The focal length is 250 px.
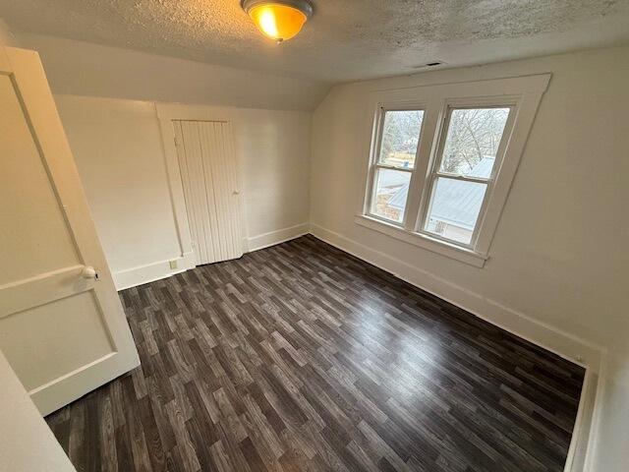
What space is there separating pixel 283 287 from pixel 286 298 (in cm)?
21

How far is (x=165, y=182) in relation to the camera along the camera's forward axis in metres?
2.77

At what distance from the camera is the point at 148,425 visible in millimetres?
1509

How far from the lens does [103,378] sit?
5.65 ft

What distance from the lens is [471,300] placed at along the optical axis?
2.53m

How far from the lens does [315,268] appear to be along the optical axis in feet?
10.7

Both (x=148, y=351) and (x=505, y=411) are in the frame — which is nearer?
(x=505, y=411)

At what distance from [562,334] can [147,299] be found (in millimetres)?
3868

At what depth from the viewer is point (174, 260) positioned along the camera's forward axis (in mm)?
3039

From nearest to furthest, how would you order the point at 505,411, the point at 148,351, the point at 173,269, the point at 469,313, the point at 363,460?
the point at 363,460, the point at 505,411, the point at 148,351, the point at 469,313, the point at 173,269

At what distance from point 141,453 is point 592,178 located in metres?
3.40

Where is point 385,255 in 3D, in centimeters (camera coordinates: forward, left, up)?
(324, -94, -25)

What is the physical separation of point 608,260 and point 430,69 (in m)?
2.09

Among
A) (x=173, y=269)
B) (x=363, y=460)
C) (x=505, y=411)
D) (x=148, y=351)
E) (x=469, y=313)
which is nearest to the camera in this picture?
(x=363, y=460)

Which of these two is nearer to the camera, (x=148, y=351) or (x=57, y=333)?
(x=57, y=333)

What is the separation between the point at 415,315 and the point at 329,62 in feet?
8.13

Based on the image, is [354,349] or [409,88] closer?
[354,349]

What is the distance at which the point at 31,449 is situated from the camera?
0.76 meters

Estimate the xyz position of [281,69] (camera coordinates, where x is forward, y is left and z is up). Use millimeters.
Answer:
(2385, 319, 1616)

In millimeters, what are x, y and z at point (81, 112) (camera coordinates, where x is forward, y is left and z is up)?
(2191, 2081, 1100)

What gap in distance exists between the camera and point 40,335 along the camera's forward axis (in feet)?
4.74

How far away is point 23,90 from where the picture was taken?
1.16 meters

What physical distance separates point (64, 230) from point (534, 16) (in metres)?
2.65
